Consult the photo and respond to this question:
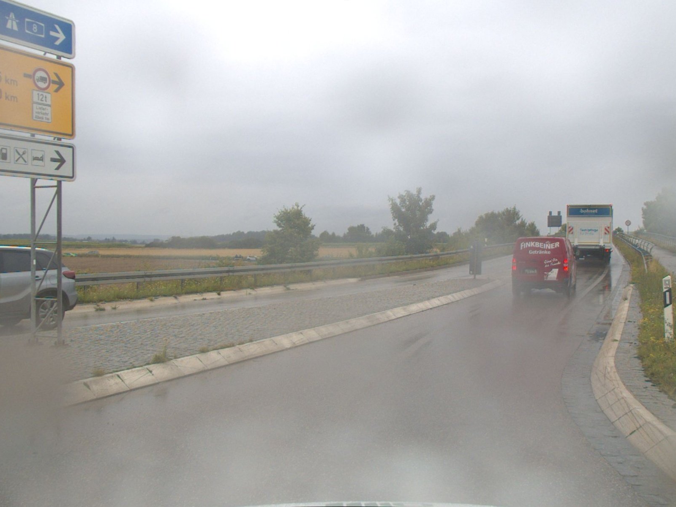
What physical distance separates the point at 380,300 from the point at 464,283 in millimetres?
7814

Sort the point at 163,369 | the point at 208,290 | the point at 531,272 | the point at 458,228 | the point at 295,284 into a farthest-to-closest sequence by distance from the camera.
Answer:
the point at 458,228
the point at 295,284
the point at 208,290
the point at 531,272
the point at 163,369

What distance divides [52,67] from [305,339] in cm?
554

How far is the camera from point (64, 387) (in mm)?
6998

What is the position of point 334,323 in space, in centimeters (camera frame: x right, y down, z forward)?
(-7, 129, 1330)

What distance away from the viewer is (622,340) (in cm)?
1156

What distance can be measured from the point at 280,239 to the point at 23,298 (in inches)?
966

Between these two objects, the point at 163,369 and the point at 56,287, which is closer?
the point at 163,369

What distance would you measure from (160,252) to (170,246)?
157mm

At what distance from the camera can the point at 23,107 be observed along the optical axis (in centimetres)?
877

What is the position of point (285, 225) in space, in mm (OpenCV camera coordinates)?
(-2951, -1493, 38167)

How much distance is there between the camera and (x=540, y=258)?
2153 cm

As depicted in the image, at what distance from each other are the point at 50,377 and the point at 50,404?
0.76 meters

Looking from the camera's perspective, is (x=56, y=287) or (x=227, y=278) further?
(x=227, y=278)

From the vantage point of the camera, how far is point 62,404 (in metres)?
6.78

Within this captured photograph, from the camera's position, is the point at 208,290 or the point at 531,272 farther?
the point at 208,290

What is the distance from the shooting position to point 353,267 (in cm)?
3303

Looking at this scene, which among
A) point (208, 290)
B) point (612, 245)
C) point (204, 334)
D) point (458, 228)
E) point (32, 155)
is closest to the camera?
point (32, 155)

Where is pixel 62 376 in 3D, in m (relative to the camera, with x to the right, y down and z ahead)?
(-2.99, 1.27, 7.43)

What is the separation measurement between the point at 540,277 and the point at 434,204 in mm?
29348

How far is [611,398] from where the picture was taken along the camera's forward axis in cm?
727

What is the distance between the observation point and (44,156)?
29.8 feet

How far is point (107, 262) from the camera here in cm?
946
